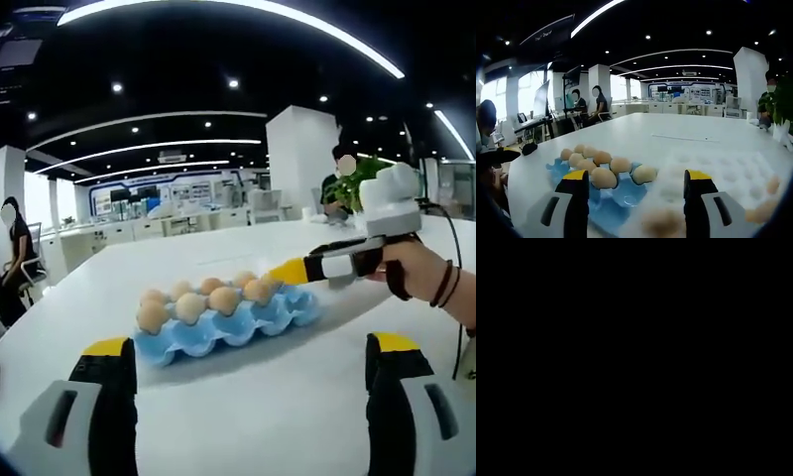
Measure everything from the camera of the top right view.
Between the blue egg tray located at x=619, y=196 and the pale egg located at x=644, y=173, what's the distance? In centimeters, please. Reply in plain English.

Straight-line distance, the blue egg tray located at x=619, y=196 to the pale egg located at x=644, y=173: 5.6 centimeters.

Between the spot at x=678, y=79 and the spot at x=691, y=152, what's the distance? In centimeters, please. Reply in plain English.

Straight-line distance, the spot at x=678, y=79 to the spot at x=691, y=152: 661.4 centimeters.

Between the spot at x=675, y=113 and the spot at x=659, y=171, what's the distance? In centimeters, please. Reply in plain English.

Straight-line distance, the spot at x=675, y=113 to the spot at x=659, y=171: 255.7 centimeters.

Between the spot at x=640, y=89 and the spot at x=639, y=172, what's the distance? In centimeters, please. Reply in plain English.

Straight-line distance, the spot at x=640, y=89 to the spot at x=639, y=172: 642.2 centimeters.

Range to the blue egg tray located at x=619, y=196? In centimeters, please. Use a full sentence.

The blue egg tray located at x=619, y=196 lies at roughly 12.6 centimeters from the camera.

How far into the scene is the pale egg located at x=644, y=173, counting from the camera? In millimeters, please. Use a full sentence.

The camera is separated from the pale egg located at x=644, y=173 by 160 millimeters.

